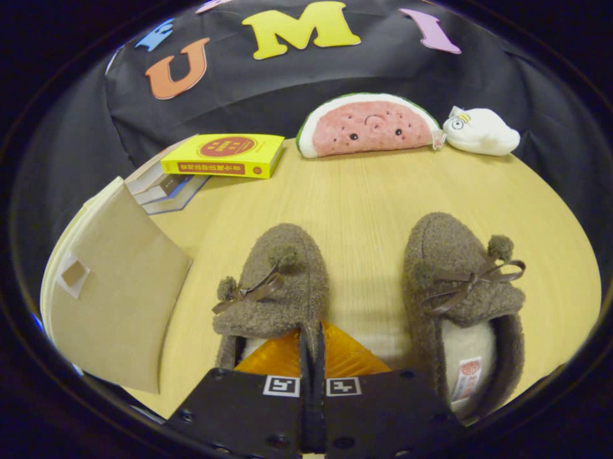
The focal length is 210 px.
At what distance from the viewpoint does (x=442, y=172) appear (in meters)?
0.295

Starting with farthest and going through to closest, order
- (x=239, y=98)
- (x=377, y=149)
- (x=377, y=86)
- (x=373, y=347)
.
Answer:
1. (x=239, y=98)
2. (x=377, y=86)
3. (x=377, y=149)
4. (x=373, y=347)

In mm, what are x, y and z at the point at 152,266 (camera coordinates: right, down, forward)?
(-177, 47, 181)

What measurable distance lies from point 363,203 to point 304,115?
51.5 centimetres

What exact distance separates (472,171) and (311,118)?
0.344 m

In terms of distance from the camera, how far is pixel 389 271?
175 mm

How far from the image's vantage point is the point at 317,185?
333 millimetres

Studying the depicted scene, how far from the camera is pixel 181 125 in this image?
0.607m

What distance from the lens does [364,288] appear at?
0.168m

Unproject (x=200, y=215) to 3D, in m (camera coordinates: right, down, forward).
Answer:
(-0.199, -0.031, 0.347)

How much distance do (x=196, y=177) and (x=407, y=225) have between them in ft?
1.540

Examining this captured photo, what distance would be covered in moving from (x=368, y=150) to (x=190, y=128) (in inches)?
27.40

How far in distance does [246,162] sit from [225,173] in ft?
0.183

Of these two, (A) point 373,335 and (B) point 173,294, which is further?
(B) point 173,294

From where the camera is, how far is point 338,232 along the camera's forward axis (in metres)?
0.233

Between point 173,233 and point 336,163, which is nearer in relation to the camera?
point 173,233

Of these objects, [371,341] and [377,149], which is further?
[377,149]

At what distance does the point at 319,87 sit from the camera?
0.497m

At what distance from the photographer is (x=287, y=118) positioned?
0.600 meters

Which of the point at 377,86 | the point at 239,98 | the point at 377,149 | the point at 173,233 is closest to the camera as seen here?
the point at 173,233

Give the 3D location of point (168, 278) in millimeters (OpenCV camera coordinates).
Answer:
(-167, 66, 200)

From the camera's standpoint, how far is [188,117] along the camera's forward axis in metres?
0.584

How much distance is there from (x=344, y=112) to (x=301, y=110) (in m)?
0.330
